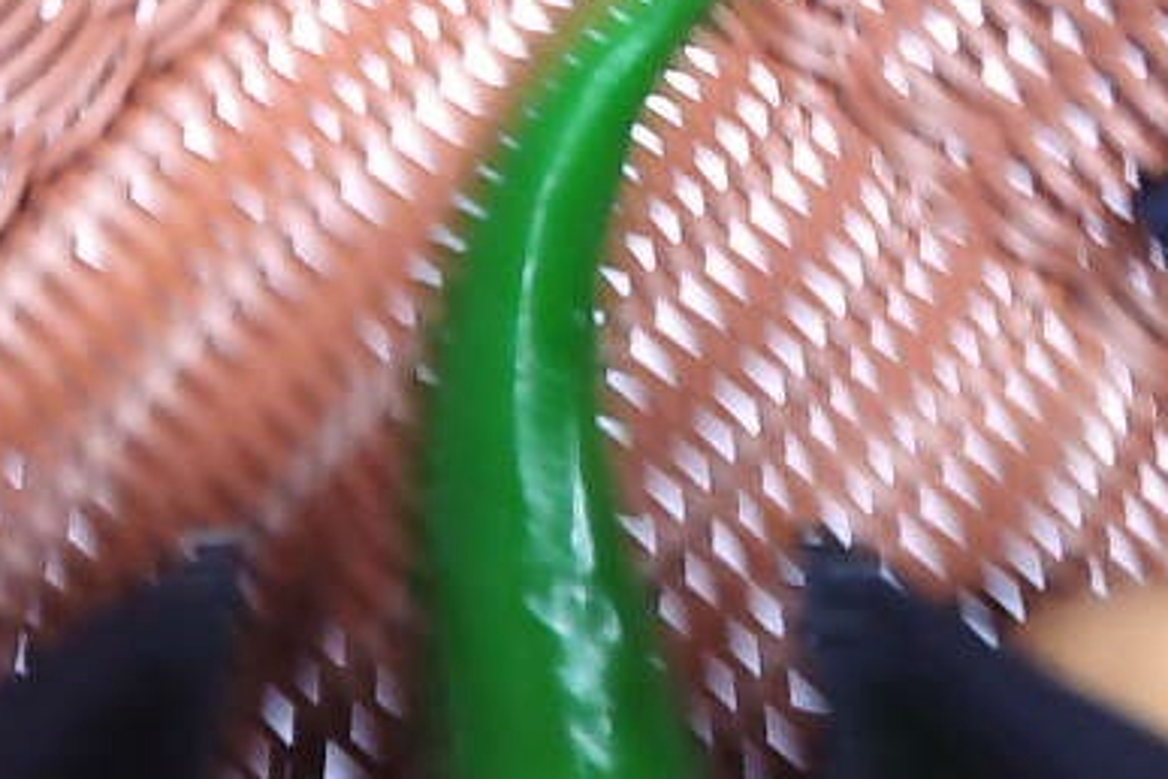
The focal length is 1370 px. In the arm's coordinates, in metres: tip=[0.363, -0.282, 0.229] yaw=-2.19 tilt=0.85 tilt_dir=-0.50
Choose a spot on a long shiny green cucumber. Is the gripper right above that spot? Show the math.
Long shiny green cucumber: at (544, 596)
Going straight down, the gripper lands at: (534, 602)
Offset right in the image ≈ 0.002 m
Offset up in the image ≈ 0.001 m
Image right, in the arm's axes = (cos(yaw), sin(yaw)) = (cos(-2.19), sin(-2.19)) = (-0.580, -0.814)
Image up, in the arm's axes = (-sin(yaw), cos(yaw)) = (0.814, -0.580)
Move = offset right × image right + offset up × image up = 0.002 × (-0.580, -0.814) + 0.001 × (0.814, -0.580) = (0.000, -0.002) m
Goal = tip + move = (0.363, -0.282) + (0.000, -0.002) = (0.363, -0.284) m
Length of the move = √(0.000² + (-0.002)²) = 0.002 m
Lined up (within 0.02 m)? 0.002 < 0.02, so yes
